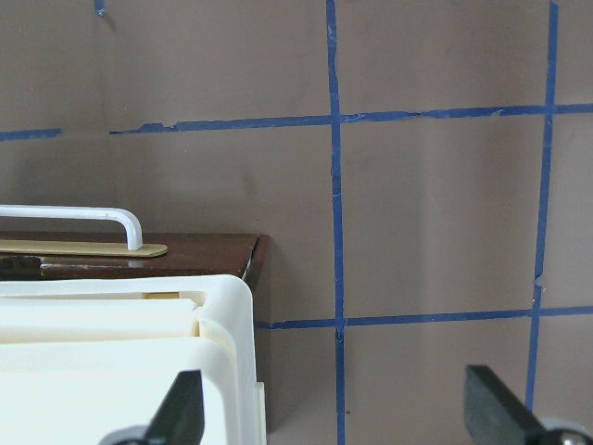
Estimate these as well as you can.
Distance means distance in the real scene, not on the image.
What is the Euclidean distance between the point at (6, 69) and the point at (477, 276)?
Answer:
57.7 centimetres
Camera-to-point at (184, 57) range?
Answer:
46.0 centimetres
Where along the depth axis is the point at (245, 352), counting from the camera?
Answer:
25.4 centimetres
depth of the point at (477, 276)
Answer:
51.0 centimetres
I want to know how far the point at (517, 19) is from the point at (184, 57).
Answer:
35.6 centimetres
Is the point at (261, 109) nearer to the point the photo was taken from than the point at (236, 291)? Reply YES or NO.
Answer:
NO
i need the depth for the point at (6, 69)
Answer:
46.1 centimetres
